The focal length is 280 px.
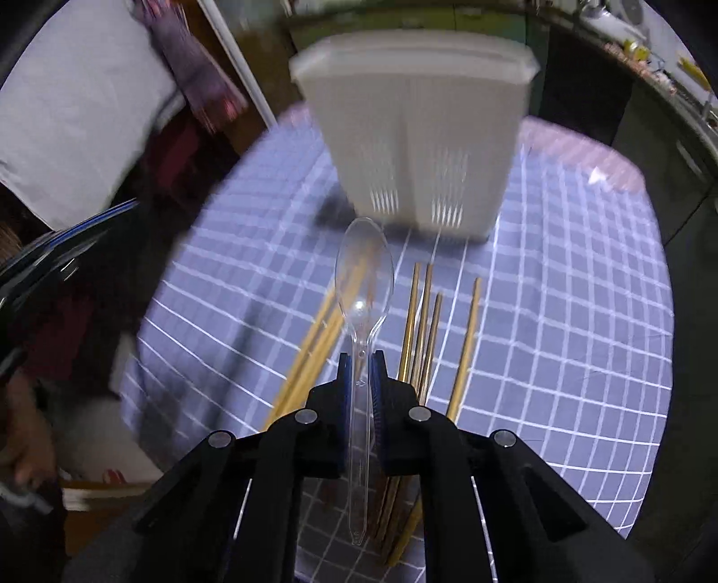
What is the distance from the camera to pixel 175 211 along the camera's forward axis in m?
1.124

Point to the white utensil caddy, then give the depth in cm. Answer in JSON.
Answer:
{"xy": [418, 135], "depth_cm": 14.5}

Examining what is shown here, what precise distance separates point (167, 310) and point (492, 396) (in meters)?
0.350

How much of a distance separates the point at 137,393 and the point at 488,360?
14.89 inches

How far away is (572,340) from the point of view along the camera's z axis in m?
0.171

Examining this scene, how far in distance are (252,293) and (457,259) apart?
19.1 centimetres

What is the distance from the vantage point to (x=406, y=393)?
0.093 metres

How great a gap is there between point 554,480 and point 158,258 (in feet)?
6.077

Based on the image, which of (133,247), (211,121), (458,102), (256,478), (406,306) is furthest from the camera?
(211,121)

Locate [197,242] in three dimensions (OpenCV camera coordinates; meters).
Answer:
(-0.207, -0.070, 0.313)

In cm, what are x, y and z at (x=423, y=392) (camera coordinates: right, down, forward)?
(4.9, 7.0, 18.7)

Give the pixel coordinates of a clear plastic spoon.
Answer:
(364, 278)

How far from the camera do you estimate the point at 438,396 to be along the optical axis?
0.603ft

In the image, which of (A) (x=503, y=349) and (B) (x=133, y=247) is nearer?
(B) (x=133, y=247)

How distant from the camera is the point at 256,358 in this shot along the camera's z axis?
0.228 m

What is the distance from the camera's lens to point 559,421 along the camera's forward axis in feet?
0.495

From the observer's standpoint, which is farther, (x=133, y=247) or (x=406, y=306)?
(x=406, y=306)

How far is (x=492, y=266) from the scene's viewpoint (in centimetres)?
21.2

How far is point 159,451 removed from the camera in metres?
0.209
